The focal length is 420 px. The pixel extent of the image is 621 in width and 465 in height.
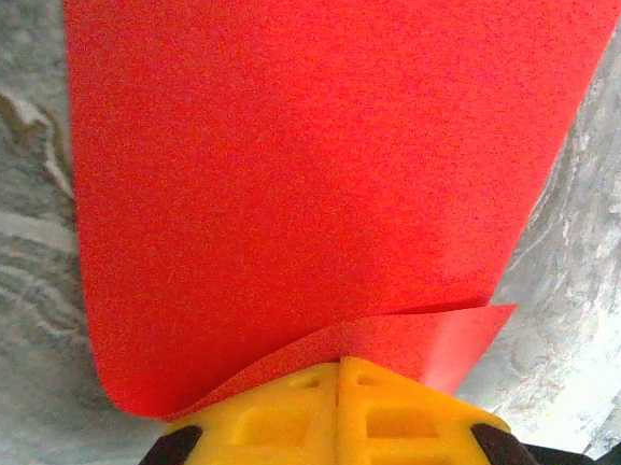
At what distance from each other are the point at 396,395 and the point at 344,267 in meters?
0.02

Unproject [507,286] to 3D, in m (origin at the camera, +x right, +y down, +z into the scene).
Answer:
(0.061, 0.017, 0.129)

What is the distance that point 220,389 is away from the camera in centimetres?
7.1

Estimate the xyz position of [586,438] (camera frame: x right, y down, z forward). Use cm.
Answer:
(32.7, 24.4, 48.8)

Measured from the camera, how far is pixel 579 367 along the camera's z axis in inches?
10.30

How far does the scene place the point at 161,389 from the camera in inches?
2.60

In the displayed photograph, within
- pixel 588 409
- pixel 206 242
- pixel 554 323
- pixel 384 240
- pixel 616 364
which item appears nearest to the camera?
pixel 206 242

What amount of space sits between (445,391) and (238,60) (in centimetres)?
11.5

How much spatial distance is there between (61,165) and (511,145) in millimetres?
85

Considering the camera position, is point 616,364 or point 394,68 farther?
point 616,364

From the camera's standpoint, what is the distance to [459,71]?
7.1 centimetres

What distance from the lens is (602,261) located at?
179 millimetres

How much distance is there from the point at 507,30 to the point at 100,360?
0.274ft

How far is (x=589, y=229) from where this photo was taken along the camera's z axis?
149 millimetres

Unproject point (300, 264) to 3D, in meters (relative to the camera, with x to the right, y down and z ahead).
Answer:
(-0.002, 0.005, 0.071)

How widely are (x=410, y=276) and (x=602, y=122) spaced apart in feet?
0.25

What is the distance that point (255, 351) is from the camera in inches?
2.93

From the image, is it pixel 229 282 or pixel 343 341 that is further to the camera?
pixel 343 341

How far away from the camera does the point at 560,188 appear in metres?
0.12

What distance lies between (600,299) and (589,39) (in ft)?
0.55

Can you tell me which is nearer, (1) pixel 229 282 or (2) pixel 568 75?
(1) pixel 229 282

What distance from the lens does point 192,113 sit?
0.05m

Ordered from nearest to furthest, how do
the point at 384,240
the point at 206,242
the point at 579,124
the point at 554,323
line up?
the point at 206,242 < the point at 384,240 < the point at 579,124 < the point at 554,323
